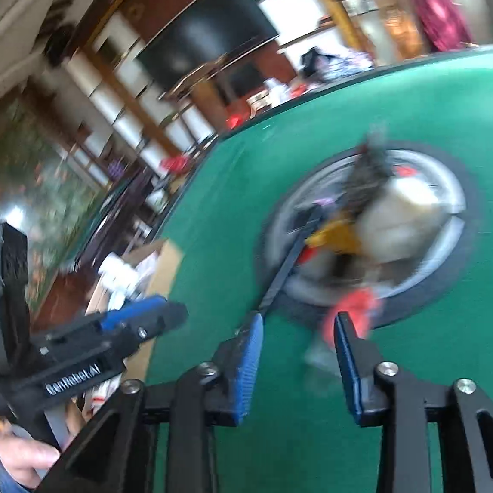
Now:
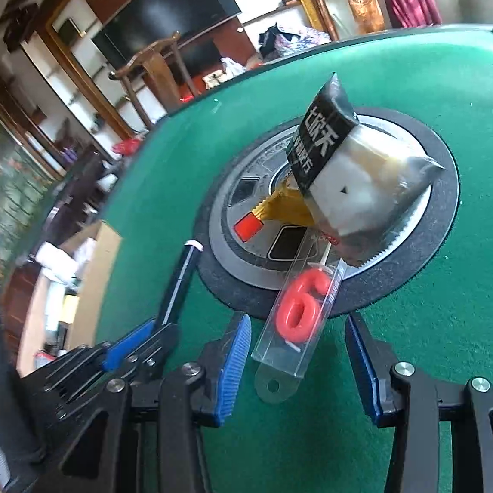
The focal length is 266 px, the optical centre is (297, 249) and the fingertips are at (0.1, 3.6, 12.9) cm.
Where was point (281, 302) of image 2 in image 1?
[329, 316]
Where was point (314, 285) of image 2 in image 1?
[357, 302]
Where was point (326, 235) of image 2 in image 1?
[373, 262]
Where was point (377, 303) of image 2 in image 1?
[408, 318]
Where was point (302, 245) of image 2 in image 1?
[350, 269]
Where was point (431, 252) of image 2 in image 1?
[455, 275]
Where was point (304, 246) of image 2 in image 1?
[352, 270]
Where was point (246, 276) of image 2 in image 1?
[300, 295]
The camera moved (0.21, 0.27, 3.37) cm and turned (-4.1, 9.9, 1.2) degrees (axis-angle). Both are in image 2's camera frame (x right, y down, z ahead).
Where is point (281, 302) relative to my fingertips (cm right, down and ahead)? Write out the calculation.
Match in image 1: (329, 316)
Lens distortion: small
Corrected for the turn = (329, 316) rotated by (4.1, -9.9, -1.2) degrees = (284, 296)
Parallax in y = 296 - 302 = -6 px, too small to triangulate
Estimated depth ≈ 15.5 cm
Right of the camera = (x - centre x) × depth / focal length = (281 - 297) × 15.5 / 266 = -0.9 cm
Down from the camera = (y - centre y) × depth / focal length = (302 - 249) × 15.5 / 266 = 3.1 cm
From the fingertips = (right, down, depth) - fingertips = (-0.9, 3.1, 15.5) - (0.1, 3.6, 12.9) = (-1.0, -0.5, 2.6) cm
Would the fingertips close on that exact spot? no
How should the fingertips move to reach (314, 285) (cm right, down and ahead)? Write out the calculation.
Match in image 1: (357, 302)
Lens distortion: small
Corrected for the turn = (357, 302) rotated by (4.1, -9.9, -1.2) degrees = (310, 281)
Parallax in x = 310 - 314 = -4 px, too small to triangulate
Estimated depth ≈ 15.2 cm
Right of the camera = (x - centre x) × depth / focal length = (314 - 297) × 15.2 / 266 = 1.0 cm
Down from the camera = (y - centre y) × depth / focal length = (285 - 249) × 15.2 / 266 = 2.1 cm
From the fingertips = (right, down, depth) - fingertips = (1.0, 2.1, 15.2) - (0.1, 3.6, 12.9) = (0.9, -1.5, 2.3) cm
Would the fingertips close on that exact spot? no
